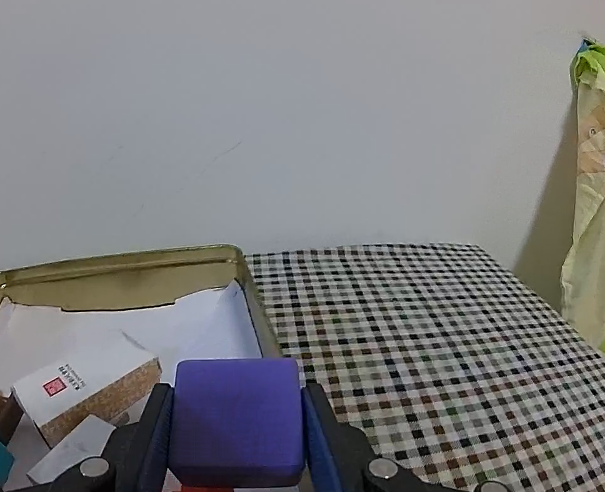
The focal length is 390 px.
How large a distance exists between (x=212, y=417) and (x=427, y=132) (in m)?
0.353

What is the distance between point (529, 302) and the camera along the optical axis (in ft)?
1.084

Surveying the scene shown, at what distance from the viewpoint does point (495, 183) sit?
41.6cm

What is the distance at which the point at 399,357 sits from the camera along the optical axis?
0.251 meters

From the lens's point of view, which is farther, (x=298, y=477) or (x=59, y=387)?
(x=59, y=387)

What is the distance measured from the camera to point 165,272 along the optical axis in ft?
0.883

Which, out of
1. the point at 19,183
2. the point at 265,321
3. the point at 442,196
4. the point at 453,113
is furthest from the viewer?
the point at 442,196

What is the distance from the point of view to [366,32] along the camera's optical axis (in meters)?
0.312

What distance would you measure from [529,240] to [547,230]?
3.7 cm

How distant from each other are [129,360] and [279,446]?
125 mm

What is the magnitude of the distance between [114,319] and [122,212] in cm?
12.1

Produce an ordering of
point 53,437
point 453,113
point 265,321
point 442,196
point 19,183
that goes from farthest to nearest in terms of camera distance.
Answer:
point 442,196
point 453,113
point 19,183
point 265,321
point 53,437

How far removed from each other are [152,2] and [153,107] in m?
0.096

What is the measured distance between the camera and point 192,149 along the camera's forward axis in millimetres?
325

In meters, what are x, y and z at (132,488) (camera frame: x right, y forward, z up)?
(-0.033, 0.061, -0.049)

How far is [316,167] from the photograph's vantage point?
360 millimetres

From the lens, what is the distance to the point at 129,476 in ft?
0.211

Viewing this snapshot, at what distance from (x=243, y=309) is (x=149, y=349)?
7.0cm

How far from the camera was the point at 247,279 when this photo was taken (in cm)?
24.9

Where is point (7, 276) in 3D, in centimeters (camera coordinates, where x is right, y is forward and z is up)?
(-21.4, 22.3, -1.7)

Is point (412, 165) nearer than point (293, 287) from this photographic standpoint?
No

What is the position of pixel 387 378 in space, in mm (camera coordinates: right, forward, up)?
(56, 232, -82)
